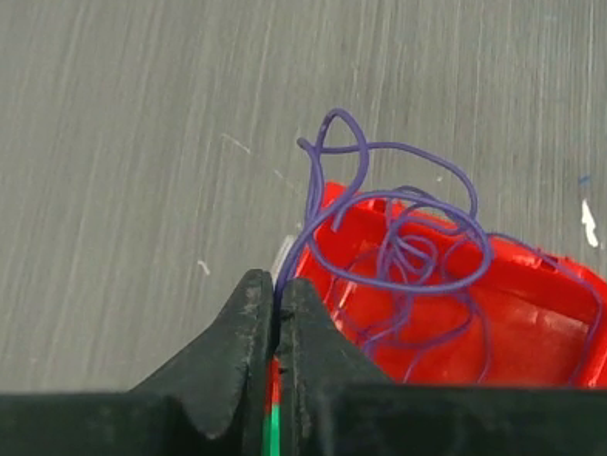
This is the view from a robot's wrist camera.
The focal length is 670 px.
Looking through the camera, the spot at (81, 129) is about 53 centimeters away.
Out of the spot at (504, 118) and the spot at (326, 371), the one further from the camera is the spot at (504, 118).
Depth-wise, of the spot at (159, 19) and the spot at (513, 206), the nearer is the spot at (513, 206).
Of the two, the spot at (518, 268) and the spot at (28, 37), the one nearest the camera is the spot at (518, 268).
Measured in 3D, the distance from the spot at (513, 206) to the spot at (81, 129) is 33 centimeters.
